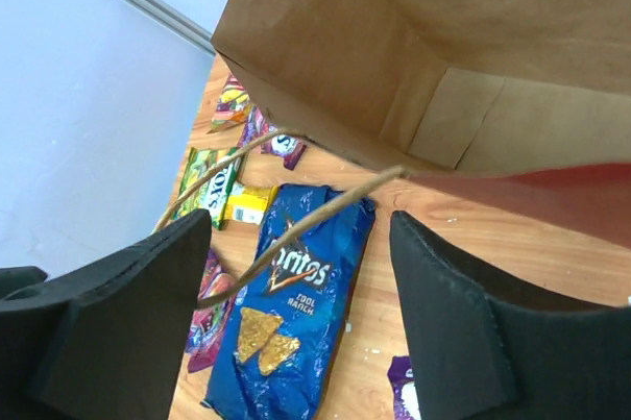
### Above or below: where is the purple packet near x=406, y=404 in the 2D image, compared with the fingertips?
Below

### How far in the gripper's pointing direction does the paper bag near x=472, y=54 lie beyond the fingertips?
About 10.4 in

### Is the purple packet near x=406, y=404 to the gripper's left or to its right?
Right

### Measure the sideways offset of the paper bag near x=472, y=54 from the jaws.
6.4 in to the right

